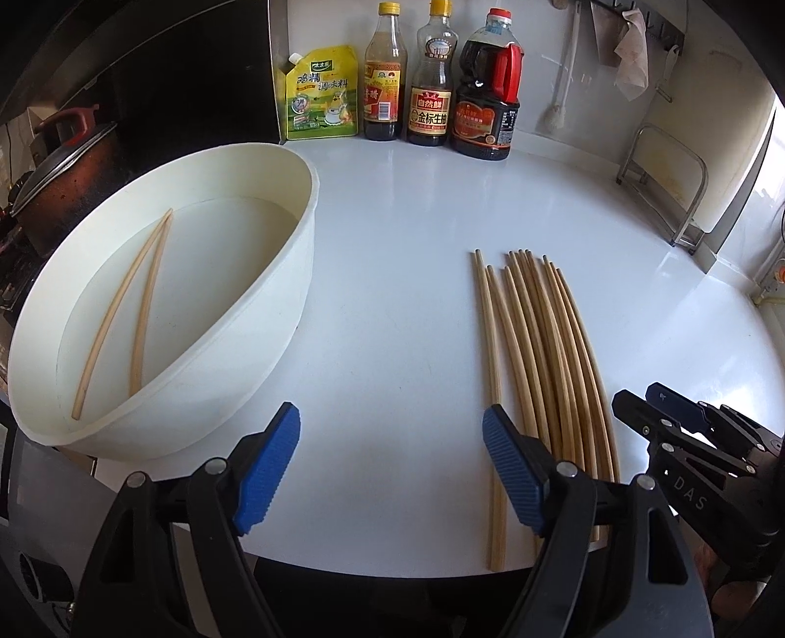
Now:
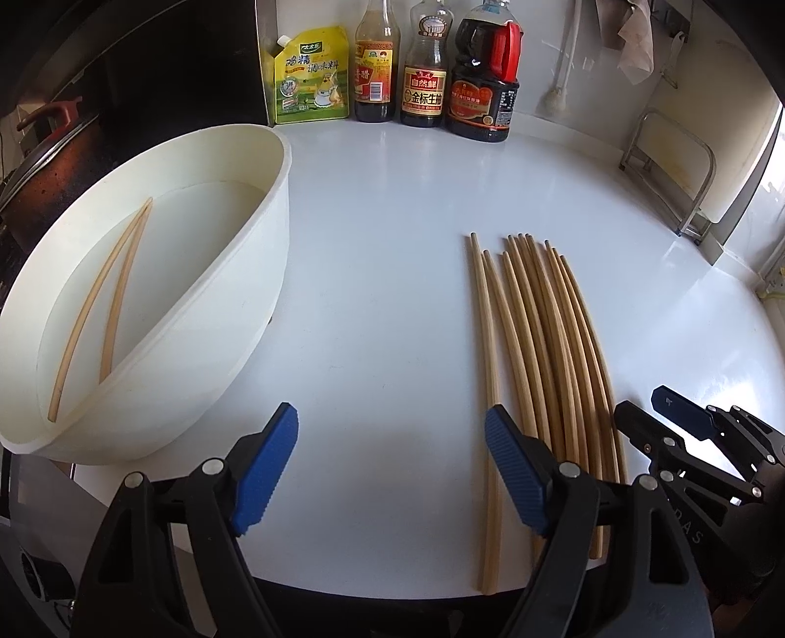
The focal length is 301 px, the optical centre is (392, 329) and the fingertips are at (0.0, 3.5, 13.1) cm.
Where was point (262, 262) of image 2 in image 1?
[296, 276]
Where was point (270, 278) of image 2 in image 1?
[299, 291]
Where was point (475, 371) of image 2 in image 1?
[480, 376]
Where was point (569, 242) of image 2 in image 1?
[568, 257]
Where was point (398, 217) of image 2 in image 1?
[407, 235]
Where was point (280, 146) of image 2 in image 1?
[306, 168]
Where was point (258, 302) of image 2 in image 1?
[289, 312]
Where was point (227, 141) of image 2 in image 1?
[248, 159]
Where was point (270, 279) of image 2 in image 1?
[298, 292]
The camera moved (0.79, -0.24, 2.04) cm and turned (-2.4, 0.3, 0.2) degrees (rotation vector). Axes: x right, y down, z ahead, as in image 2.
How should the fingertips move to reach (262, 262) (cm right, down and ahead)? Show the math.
Same point in image 1: (296, 276)
Lens distortion: too large to triangulate
Depth ≈ 12.1 cm
Right of the camera ≈ -5.7 cm
Down from the camera ≈ -2.9 cm
Offset = (right, down, depth) − fingertips = (-5.7, -2.9, 12.1) − (0.0, 3.5, 13.1) = (-5.7, -6.4, -1.0) cm
Would closing now pinch that exact spot? no
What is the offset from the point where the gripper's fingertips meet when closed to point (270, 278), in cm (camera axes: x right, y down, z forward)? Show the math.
Same point in image 1: (299, 291)
Lens distortion: too large to triangulate
Depth ≈ 13.9 cm
Right of the camera ≈ -6.0 cm
Down from the camera ≈ -2.5 cm
Offset = (right, down, depth) − fingertips = (-6.0, -2.5, 13.9) − (0.0, 3.5, 13.1) = (-6.0, -6.0, 0.8) cm
Would closing now pinch that exact spot? no
